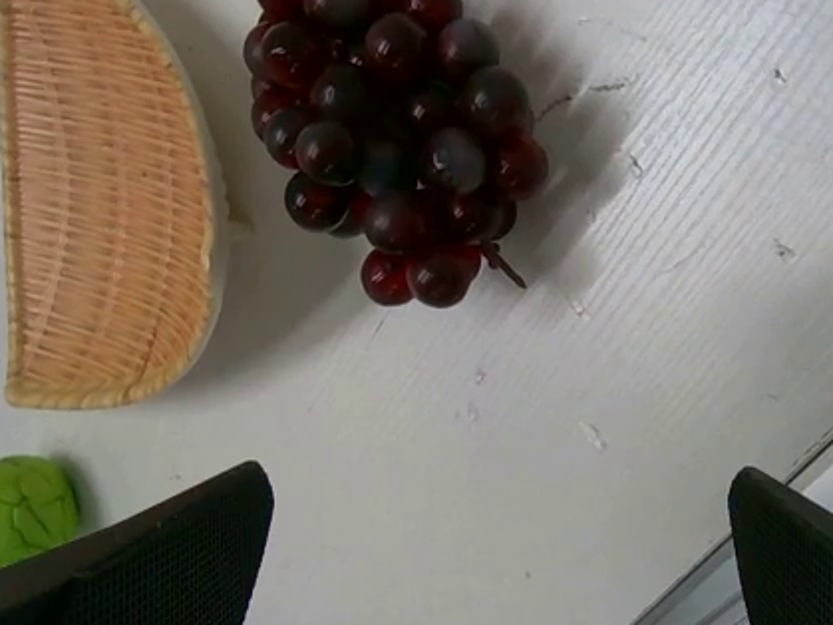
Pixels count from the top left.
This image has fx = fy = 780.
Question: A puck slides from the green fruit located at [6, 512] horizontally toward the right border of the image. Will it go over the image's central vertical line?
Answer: yes

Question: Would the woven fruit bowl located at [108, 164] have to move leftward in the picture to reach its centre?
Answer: no

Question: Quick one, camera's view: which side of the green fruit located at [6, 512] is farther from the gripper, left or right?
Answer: left

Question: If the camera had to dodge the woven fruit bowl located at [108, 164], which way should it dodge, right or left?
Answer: right

